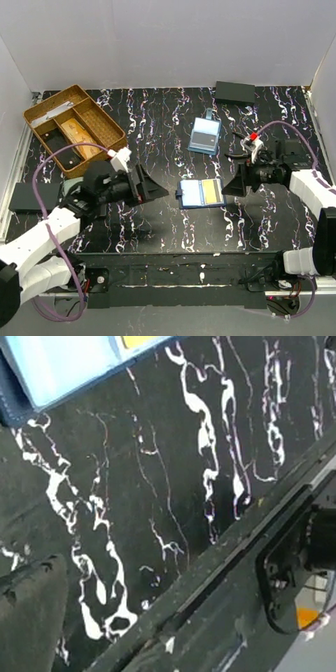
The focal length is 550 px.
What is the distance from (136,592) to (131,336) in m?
0.155

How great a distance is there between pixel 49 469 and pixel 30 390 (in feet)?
0.151

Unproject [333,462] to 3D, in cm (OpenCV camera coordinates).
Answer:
(18.8, -4.7, 60.8)

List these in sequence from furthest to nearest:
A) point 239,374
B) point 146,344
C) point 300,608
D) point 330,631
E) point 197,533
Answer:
point 330,631
point 300,608
point 239,374
point 197,533
point 146,344

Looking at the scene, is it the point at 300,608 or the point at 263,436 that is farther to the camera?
the point at 300,608

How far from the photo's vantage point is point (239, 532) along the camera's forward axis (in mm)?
453

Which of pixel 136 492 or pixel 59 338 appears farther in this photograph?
pixel 136 492

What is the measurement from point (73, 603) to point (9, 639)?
7.87 inches

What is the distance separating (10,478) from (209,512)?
0.175 meters

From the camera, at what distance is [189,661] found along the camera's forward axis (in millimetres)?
409

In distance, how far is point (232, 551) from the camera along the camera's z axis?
0.448 m

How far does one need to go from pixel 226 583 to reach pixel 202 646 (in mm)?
54

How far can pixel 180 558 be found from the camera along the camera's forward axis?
0.389 m

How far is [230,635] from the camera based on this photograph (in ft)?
1.476

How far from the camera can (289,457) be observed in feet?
1.708

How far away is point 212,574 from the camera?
42.4 centimetres

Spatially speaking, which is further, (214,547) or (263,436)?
(263,436)

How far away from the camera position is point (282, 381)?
502 mm

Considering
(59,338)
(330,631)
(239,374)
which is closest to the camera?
(59,338)

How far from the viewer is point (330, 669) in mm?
629

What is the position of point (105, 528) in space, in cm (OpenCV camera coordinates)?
(-3.6, 1.4, 32.9)

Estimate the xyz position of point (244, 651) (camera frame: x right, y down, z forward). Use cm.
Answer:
(6.6, 12.5, 46.5)

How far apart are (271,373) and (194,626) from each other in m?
0.230
